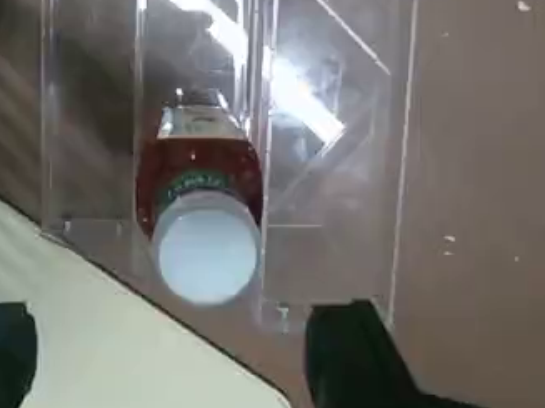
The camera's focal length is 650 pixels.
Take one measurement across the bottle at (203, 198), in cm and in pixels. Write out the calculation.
Actual size ≈ 6.0 cm
Edges: (135, 198), (262, 198)
Apparent size = 262 - 135 = 127 px
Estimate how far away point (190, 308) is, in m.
0.533
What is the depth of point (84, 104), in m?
0.505
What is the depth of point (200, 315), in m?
0.535
